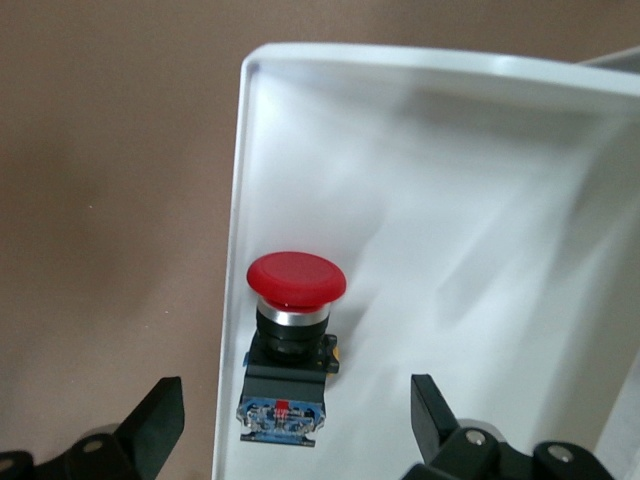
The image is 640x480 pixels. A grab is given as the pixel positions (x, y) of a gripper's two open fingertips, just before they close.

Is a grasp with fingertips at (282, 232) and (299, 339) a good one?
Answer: No

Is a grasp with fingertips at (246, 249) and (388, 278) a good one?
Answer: No

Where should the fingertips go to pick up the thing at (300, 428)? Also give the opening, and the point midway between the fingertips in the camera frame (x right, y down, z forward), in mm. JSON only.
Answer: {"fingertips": [[221, 347], [360, 379]], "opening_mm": 87, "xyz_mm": [-18, 74, 233]}

